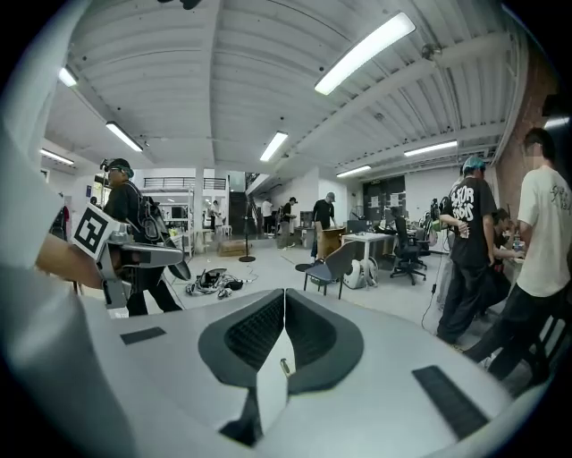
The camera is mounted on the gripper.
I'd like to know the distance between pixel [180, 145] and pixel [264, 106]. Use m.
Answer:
Roughly 2.355 metres.
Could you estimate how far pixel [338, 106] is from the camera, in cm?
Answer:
Around 168.5 centimetres.
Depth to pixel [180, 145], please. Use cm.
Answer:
Its depth is about 246.2 centimetres.
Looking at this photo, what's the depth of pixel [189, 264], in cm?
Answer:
Pixel [189, 264] sits about 258.8 centimetres away.
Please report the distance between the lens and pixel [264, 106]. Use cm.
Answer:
Roughly 175.1 centimetres.
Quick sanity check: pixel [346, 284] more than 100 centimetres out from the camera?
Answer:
Yes.
